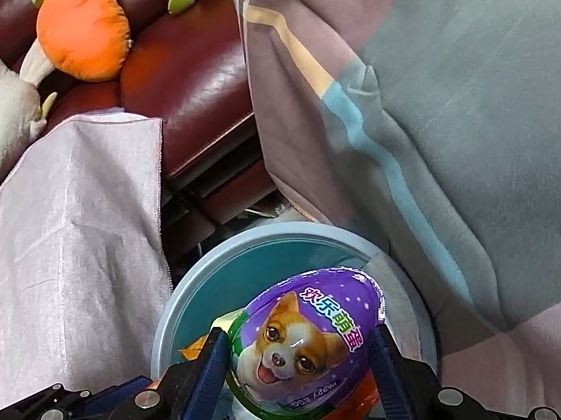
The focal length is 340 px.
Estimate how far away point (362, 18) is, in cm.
14.9
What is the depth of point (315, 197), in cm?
34.0
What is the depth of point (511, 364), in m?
0.099
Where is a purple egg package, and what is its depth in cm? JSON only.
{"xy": [299, 342], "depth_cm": 10.5}
